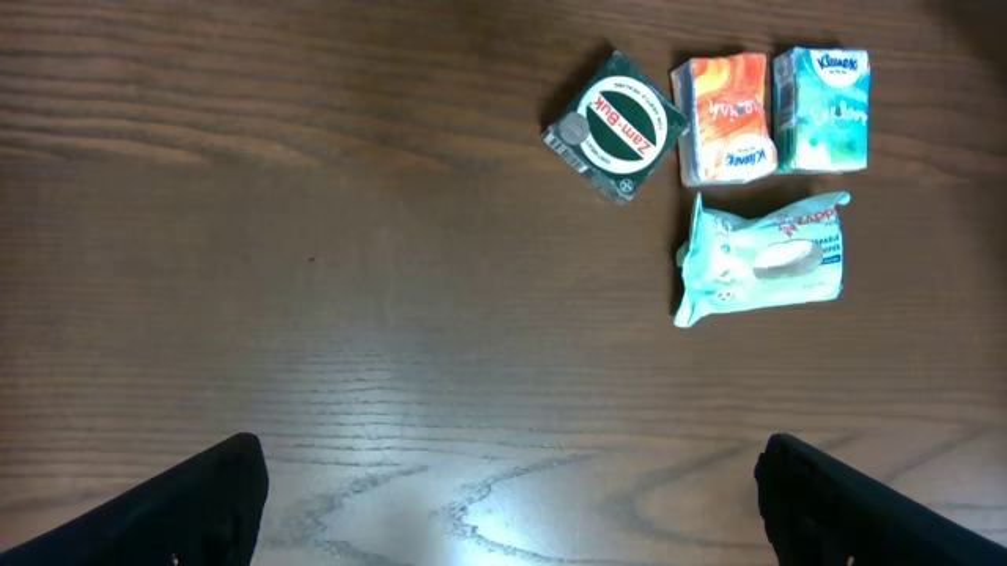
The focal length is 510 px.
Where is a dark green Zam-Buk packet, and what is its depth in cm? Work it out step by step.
Location: (614, 134)
Edges: (581, 172), (654, 88)
Size in pixels = √((654 − 581)² + (172 − 88)²) = 111 px
Real size ≈ 6.6 cm
Depth = focal length × real size ÷ size in pixels = 510 × 6.6 ÷ 111 = 30.3 cm
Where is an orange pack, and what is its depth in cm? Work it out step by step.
Location: (718, 85)
Edges: (718, 59), (730, 181)
Size in pixels = √((730 − 718)² + (181 − 59)²) = 123 px
Real size ≈ 7.2 cm
Depth = focal length × real size ÷ size in pixels = 510 × 7.2 ÷ 123 = 29.9 cm
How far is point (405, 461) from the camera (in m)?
0.31
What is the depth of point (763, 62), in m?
0.31
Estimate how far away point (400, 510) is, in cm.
31.5
